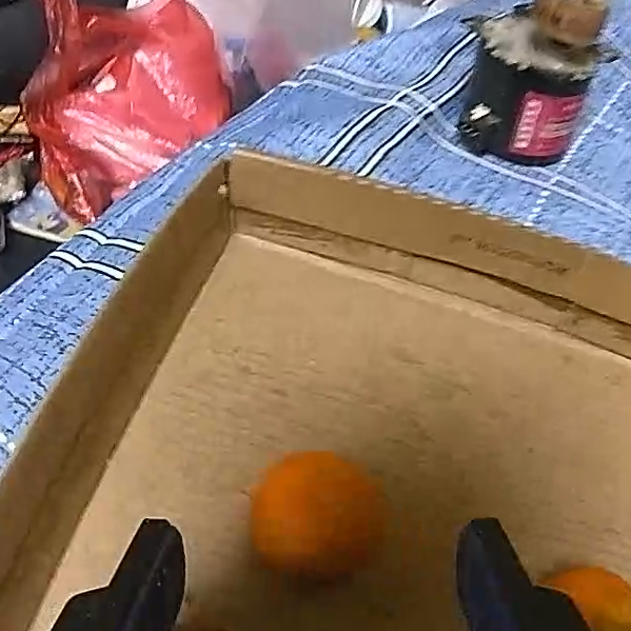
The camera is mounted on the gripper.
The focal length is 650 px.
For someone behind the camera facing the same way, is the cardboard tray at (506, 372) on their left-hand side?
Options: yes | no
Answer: no
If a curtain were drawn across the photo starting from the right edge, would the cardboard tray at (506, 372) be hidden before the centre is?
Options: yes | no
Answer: yes
